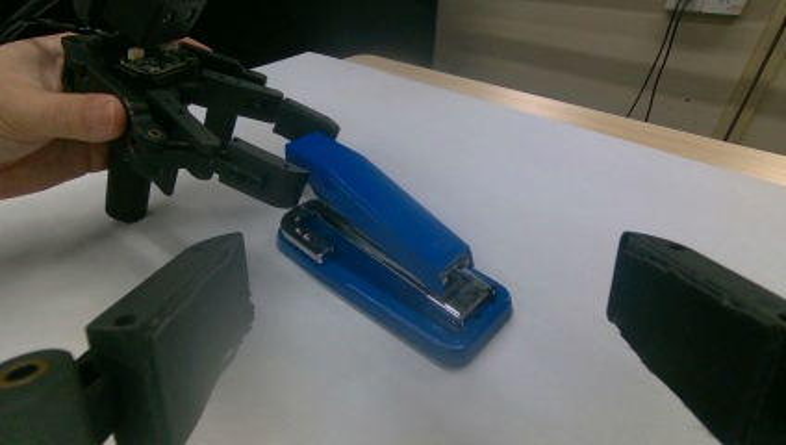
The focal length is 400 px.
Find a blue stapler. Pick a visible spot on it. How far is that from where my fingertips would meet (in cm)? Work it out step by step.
Where the fingertips would meet: pixel (424, 245), depth ≈ 11.2 cm
Blue stapler: pixel (362, 236), depth ≈ 20.2 cm
Forward = object depth − fingertip depth = 20.2 − 11.2 = 9.0 cm
Right of the fingertips ≈ -2.4 cm
Down from the fingertips ≈ 0.1 cm
Total distance = √(forward² + right² + down²) = √(9.0² + (-2.4)² + 0.1²) = 9.3 cm
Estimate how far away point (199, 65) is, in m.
0.236
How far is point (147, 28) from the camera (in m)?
0.198
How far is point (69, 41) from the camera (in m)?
0.186
